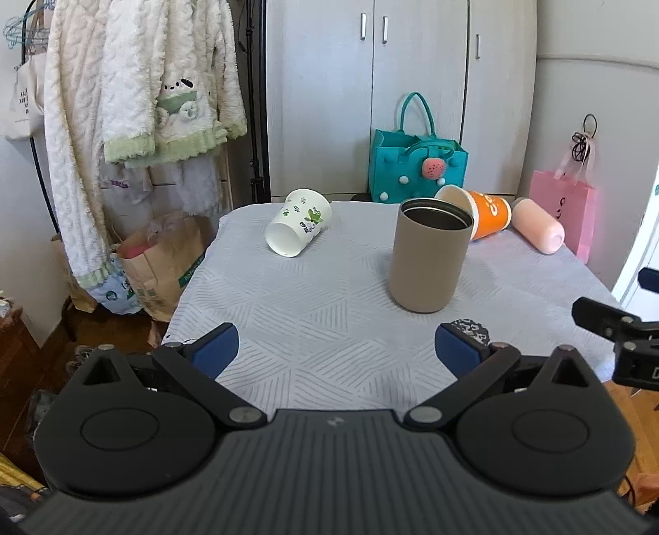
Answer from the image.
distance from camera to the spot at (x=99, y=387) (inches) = 2.2
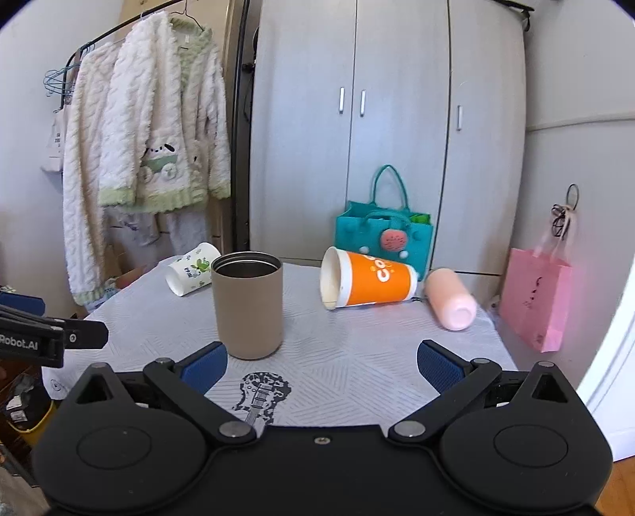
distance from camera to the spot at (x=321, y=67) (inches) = 32.5
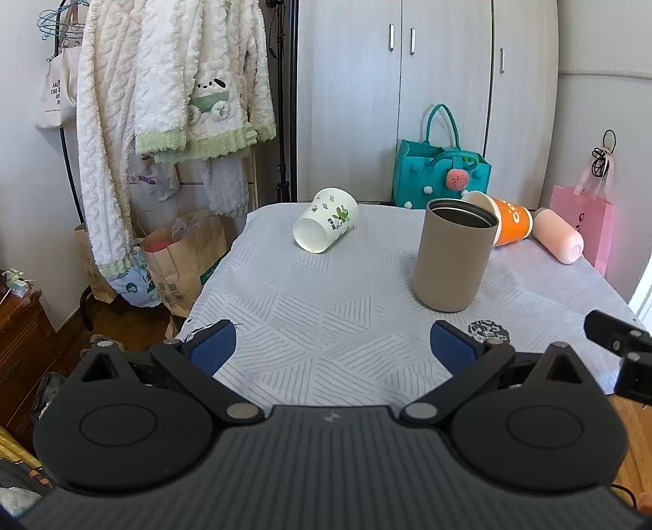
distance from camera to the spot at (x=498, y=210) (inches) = 14.9
